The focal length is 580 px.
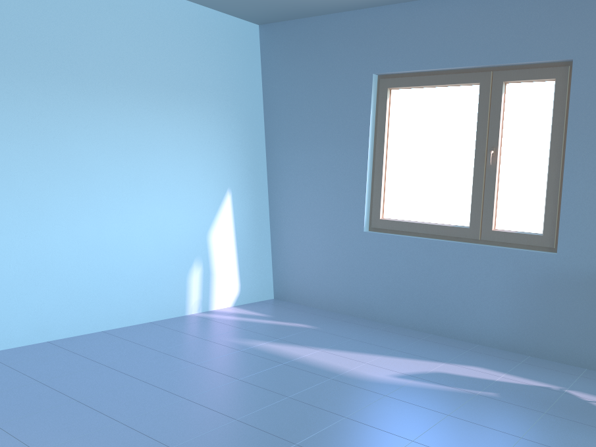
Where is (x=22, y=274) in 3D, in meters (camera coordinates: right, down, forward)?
(-1.70, 0.32, 3.59)

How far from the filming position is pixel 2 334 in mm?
3533

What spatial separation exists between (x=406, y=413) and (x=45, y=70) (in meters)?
2.98

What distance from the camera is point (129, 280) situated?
13.7ft

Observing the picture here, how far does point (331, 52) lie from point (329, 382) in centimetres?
281

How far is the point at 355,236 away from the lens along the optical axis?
4799mm

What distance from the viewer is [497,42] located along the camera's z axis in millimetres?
4035

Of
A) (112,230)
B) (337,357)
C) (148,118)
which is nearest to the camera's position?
(337,357)

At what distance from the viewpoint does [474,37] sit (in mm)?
4131

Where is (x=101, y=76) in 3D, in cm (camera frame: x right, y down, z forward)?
(-136, -102, 401)

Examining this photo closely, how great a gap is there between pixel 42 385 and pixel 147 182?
1.72m

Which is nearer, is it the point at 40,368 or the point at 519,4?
the point at 40,368

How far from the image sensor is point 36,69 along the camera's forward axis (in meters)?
3.64

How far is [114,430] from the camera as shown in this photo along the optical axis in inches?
101

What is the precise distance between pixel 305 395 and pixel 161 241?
1.84 meters

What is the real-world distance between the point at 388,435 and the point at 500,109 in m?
2.48

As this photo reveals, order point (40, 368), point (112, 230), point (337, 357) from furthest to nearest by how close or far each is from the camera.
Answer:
point (112, 230)
point (337, 357)
point (40, 368)

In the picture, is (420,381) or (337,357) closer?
(420,381)

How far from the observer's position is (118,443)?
96.2 inches

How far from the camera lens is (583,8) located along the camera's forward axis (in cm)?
370

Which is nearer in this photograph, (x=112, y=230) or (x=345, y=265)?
(x=112, y=230)

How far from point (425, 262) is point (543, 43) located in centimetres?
173

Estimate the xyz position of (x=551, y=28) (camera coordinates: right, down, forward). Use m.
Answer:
(1.66, -1.28, 3.82)
